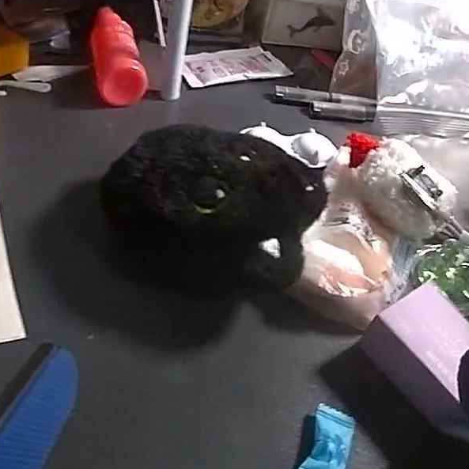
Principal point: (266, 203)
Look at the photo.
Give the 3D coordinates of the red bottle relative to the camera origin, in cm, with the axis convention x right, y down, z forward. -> (-9.2, -8.1, 28.9)
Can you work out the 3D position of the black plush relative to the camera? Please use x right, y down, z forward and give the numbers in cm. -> (-3.1, -0.3, 19.6)
